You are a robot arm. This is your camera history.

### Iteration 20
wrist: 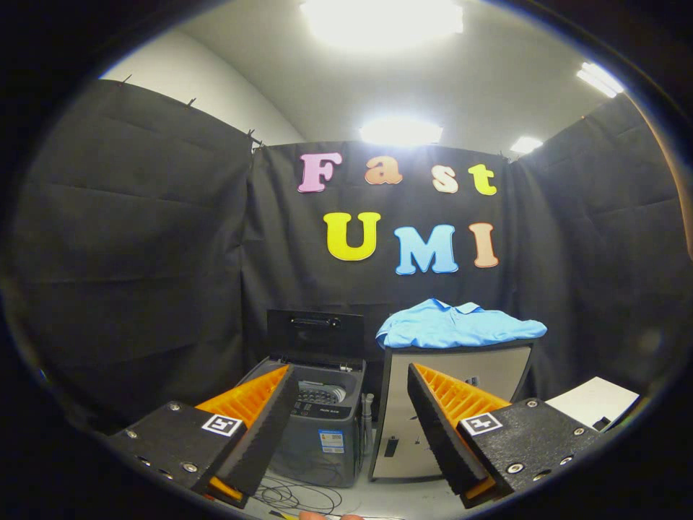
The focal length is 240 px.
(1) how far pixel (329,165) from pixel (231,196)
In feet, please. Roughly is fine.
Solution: 2 ft

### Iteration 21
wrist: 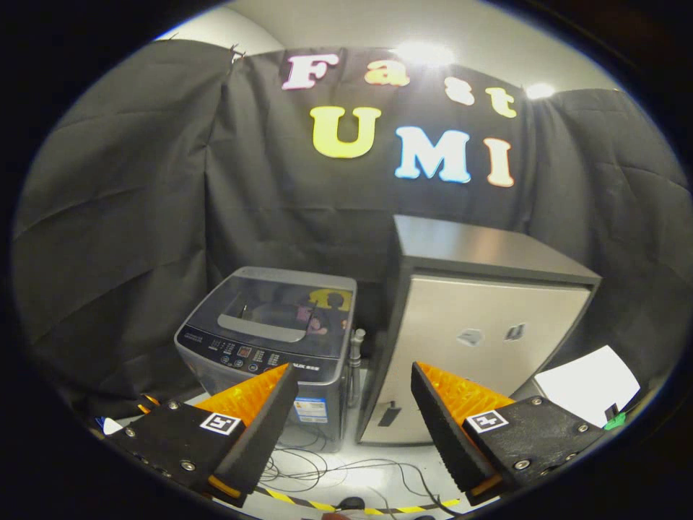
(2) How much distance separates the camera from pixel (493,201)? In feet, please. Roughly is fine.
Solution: 3 ft
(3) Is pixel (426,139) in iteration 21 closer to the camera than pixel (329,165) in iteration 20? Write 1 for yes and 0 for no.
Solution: 1
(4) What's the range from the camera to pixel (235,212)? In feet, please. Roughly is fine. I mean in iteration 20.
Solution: 4 ft
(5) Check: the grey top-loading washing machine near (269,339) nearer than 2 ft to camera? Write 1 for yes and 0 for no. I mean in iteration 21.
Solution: 1
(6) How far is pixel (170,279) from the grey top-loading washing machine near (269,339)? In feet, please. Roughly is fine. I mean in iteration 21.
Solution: 2 ft
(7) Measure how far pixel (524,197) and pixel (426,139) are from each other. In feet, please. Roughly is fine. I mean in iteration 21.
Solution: 2 ft
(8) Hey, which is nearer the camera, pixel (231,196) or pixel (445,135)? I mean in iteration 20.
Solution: pixel (231,196)
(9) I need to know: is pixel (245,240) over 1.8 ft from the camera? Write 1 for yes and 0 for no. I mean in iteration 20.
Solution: 1
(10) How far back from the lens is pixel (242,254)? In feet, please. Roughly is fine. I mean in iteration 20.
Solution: 4 ft
